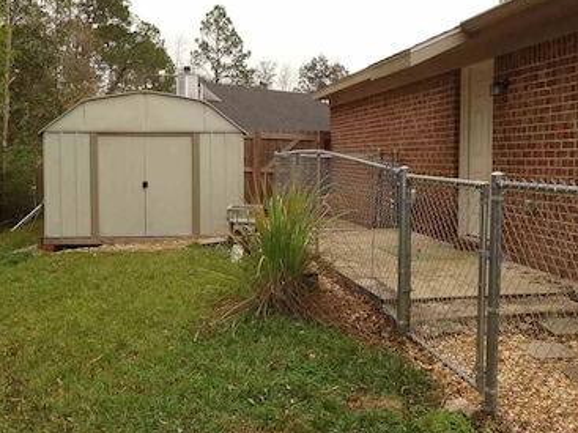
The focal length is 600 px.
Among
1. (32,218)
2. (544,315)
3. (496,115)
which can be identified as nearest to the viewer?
(544,315)

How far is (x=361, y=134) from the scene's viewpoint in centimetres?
1047

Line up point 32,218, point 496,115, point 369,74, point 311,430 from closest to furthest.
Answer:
point 311,430, point 496,115, point 369,74, point 32,218

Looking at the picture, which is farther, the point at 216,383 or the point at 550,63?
the point at 550,63

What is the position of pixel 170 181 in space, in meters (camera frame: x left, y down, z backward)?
(2.02, -0.60, -10.03)

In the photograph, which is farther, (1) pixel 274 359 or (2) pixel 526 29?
(2) pixel 526 29

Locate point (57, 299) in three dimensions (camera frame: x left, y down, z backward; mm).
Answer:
(2273, 815, -5782)

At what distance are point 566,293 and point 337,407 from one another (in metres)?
2.45

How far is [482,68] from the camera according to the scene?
22.4 ft

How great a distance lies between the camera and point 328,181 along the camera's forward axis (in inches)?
295

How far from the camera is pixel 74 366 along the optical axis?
388 cm

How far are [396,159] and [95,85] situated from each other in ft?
58.1

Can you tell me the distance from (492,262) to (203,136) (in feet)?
25.2

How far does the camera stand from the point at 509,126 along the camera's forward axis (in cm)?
627

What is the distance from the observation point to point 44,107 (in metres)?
19.5

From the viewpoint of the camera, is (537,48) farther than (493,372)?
Yes

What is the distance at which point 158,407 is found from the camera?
3217mm

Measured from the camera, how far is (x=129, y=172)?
9.90 metres

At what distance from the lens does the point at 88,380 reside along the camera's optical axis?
364cm

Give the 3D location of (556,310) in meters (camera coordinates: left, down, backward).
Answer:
(-1.96, 0.69, -4.48)

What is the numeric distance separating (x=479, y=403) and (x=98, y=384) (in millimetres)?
2158

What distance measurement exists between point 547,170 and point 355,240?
7.89 feet

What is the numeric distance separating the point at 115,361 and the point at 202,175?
20.9ft
